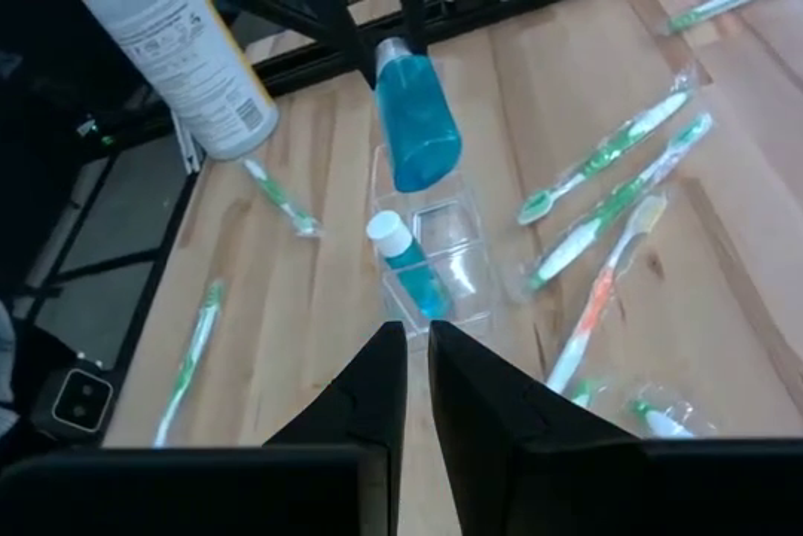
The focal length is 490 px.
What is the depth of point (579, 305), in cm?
32.4
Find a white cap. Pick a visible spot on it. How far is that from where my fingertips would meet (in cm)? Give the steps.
Where the fingertips would meet: at (422, 348), depth ≈ 10.9 cm
White cap: at (388, 233), depth ≈ 29.5 cm
Ahead = object depth − fingertip depth = 29.5 − 10.9 = 18.6 cm
Right of the fingertips ≈ -0.2 cm
Down from the fingertips ≈ -3.8 cm
Distance = √(ahead² + right² + down²) = √(18.6² + (-0.2)² + (-3.8)²) = 19.0 cm
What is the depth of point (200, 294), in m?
0.47
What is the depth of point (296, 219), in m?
0.47
